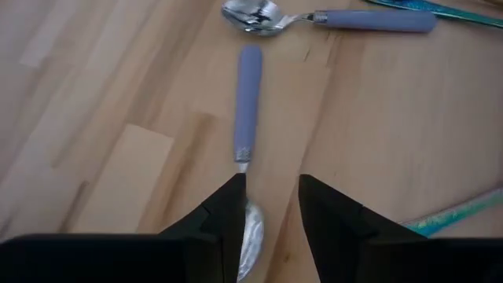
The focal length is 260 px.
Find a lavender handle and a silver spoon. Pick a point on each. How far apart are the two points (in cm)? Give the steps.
Lavender handle: at (250, 60), depth ≈ 19.9 cm
Silver spoon: at (255, 16), depth ≈ 19.4 cm
Gap in the image plane ≈ 3.2 cm
Depth gap = 19.9 − 19.4 = 0.5 cm
Total distance = √(gap in the image plane² + depth gap²) = √(3.2² + 0.5²) = 3.2 cm
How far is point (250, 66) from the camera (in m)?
0.20
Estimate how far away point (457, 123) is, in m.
0.18
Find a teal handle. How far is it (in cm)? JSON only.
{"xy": [446, 12], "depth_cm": 20.2}
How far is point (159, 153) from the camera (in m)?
0.19
